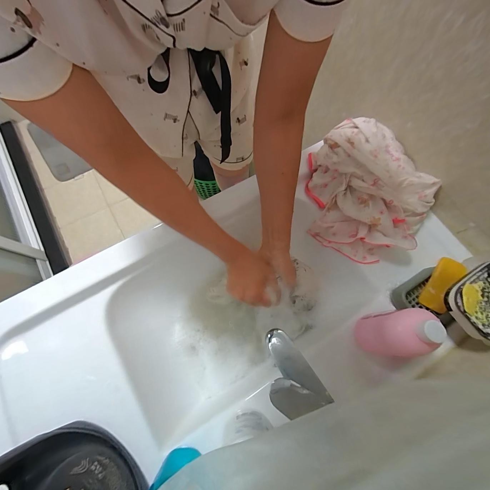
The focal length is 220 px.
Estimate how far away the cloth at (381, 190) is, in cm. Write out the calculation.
Edges: (369, 117), (369, 264)
Actual size: about 31.4 cm
Apparent size = 264 - 117 = 147 px
Depth = focal length * actual size / apparent size = 220 * 31.4 / 147 = 47.0 cm
